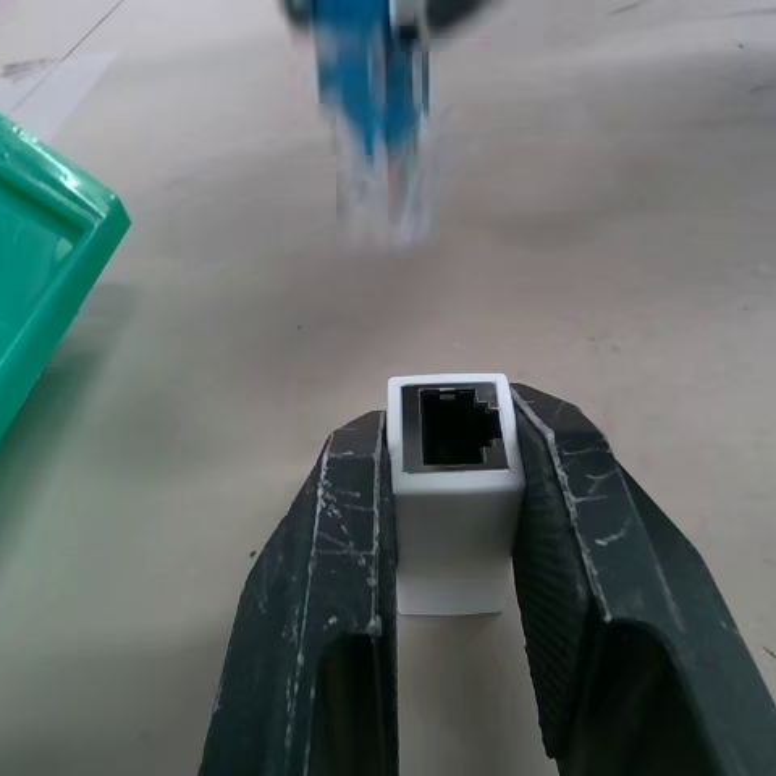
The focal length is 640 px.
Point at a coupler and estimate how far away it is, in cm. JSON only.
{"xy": [453, 487], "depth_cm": 8.0}
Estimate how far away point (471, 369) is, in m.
0.127
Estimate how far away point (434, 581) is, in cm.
9.1
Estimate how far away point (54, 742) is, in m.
0.087
